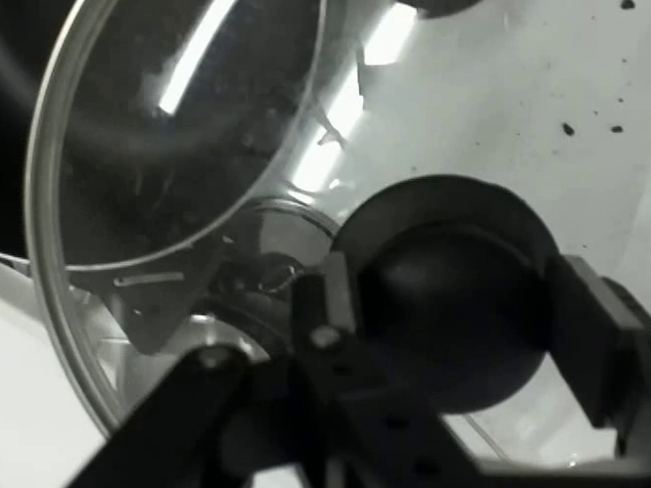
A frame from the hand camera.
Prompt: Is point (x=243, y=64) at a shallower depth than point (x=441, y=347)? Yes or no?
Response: No

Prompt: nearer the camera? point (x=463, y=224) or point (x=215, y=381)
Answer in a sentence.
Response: Point (x=215, y=381) is nearer.

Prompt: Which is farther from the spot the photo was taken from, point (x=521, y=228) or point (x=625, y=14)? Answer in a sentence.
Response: Point (x=625, y=14), it's more distant.

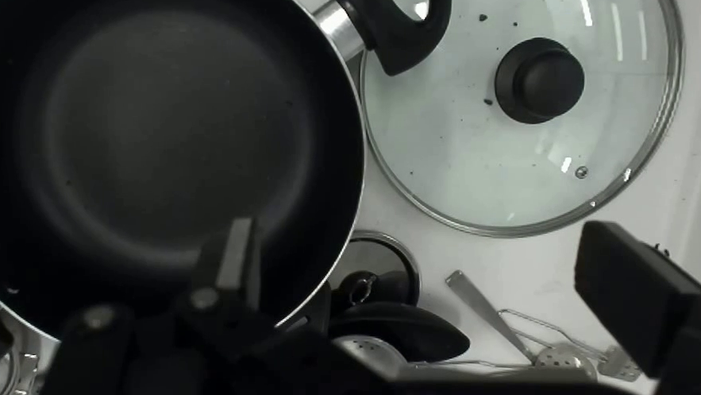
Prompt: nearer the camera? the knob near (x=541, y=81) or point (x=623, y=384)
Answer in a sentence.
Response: The knob near (x=541, y=81) is nearer.

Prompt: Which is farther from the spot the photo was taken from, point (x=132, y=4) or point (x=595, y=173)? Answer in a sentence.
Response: Point (x=595, y=173), it's more distant.

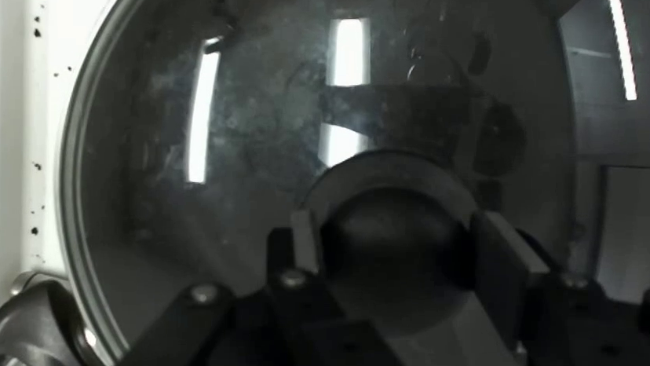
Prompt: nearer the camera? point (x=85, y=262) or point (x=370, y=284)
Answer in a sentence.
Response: Point (x=370, y=284) is nearer.

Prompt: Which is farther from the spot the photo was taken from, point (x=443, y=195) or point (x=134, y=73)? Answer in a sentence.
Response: Point (x=134, y=73), it's more distant.

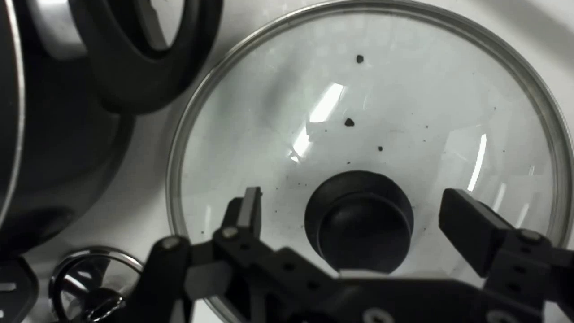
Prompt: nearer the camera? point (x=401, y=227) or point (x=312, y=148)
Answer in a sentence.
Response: Point (x=401, y=227) is nearer.

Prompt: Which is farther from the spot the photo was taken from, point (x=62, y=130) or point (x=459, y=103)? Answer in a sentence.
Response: Point (x=459, y=103), it's more distant.

